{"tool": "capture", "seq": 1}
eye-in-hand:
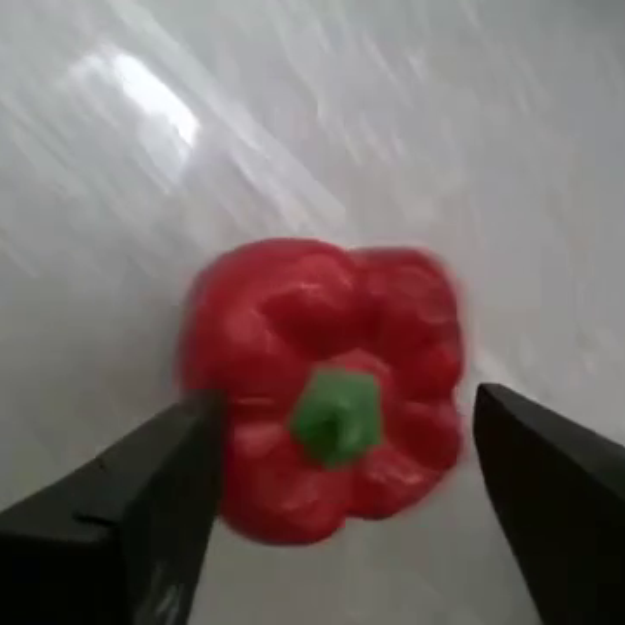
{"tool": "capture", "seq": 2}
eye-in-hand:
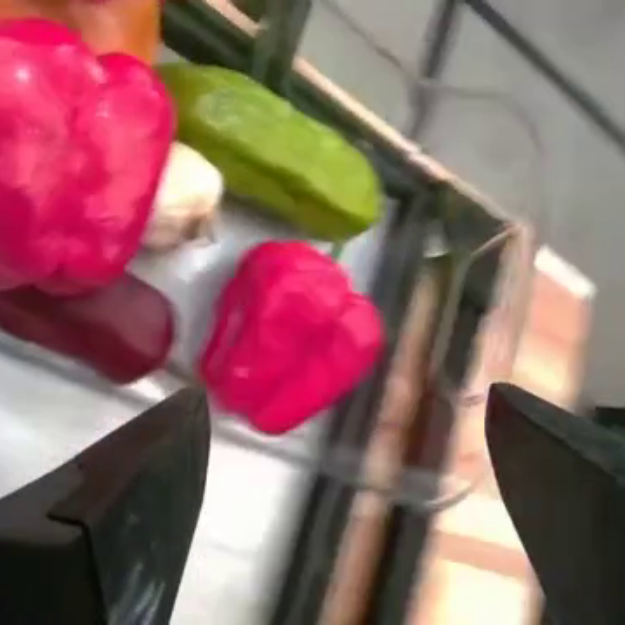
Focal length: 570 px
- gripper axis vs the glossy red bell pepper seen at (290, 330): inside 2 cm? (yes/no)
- No.
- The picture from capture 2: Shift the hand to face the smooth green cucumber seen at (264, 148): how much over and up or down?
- Left 2.4 cm; up 3.8 cm.
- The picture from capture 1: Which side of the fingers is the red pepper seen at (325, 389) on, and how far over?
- Left 0.4 cm.
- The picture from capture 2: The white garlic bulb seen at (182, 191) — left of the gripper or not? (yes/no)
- Yes.
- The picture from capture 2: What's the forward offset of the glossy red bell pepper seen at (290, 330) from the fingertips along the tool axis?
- About 12.2 cm.
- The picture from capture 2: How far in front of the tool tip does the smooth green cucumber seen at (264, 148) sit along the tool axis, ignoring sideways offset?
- About 16.2 cm.
